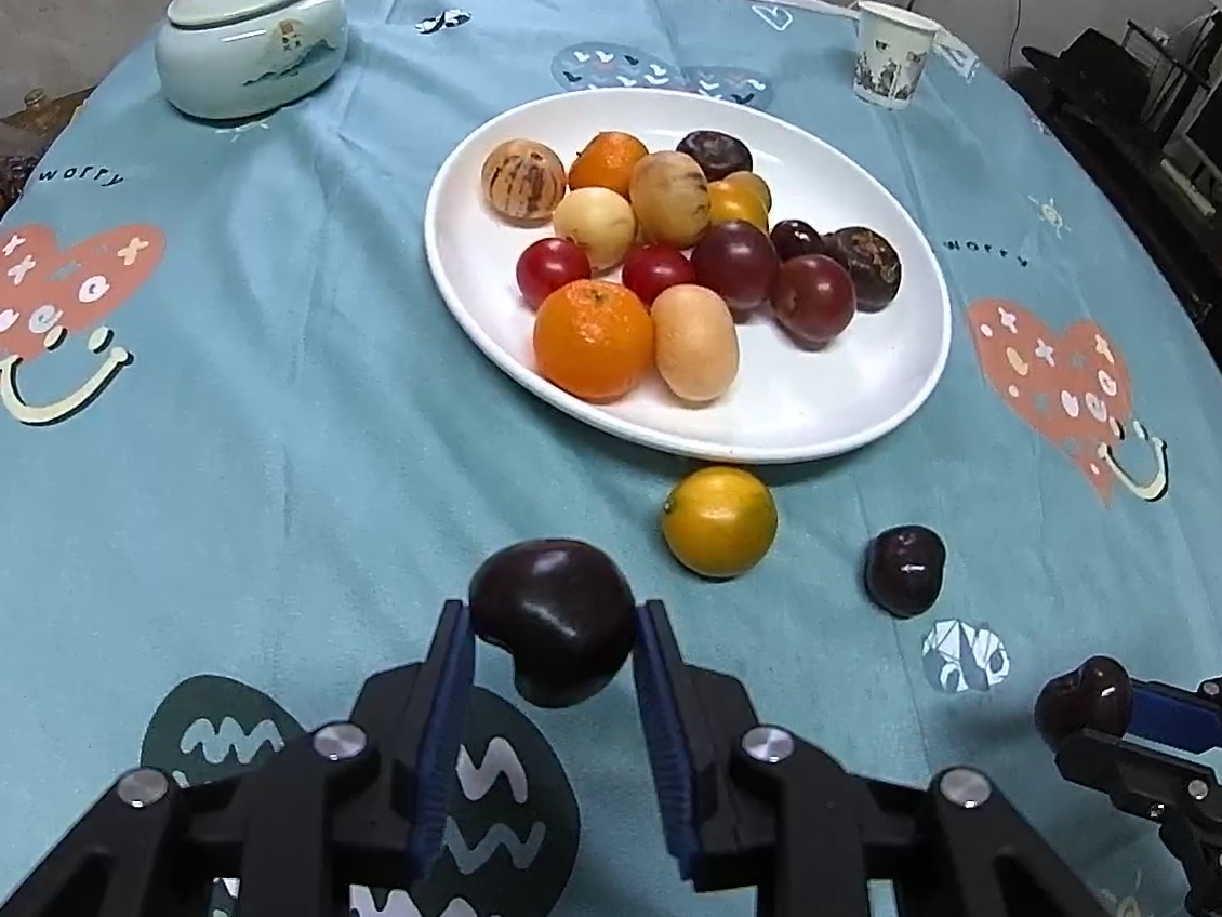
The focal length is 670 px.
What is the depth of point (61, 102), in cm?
88.0
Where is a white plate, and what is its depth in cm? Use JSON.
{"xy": [854, 401], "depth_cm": 27.0}
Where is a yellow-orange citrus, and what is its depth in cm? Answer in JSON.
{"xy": [717, 519], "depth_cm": 21.5}
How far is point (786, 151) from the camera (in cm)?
34.8
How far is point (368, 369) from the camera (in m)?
0.27
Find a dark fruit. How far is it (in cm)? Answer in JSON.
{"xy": [904, 569], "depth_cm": 22.1}
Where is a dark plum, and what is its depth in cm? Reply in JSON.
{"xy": [550, 621], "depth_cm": 11.1}
